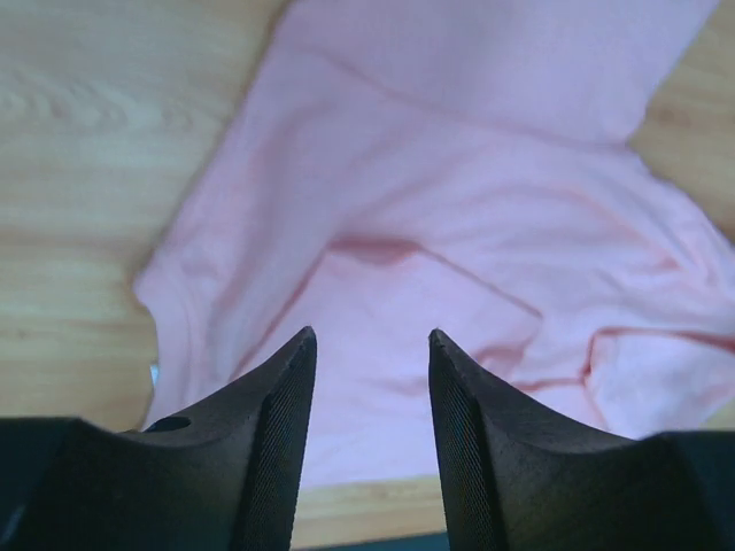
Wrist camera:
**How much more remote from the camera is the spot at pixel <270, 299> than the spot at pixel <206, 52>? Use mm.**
That's about 75 mm.

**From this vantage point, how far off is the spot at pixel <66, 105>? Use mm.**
Approximately 200 mm.

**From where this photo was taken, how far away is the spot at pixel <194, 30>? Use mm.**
About 198 mm from the camera.

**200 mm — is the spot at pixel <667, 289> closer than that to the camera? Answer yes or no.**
No.

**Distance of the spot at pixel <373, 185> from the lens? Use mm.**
That's 259 mm.

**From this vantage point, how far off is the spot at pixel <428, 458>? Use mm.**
Somewhere near 411 mm.

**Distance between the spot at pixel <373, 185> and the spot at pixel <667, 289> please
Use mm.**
I'd say 285 mm.

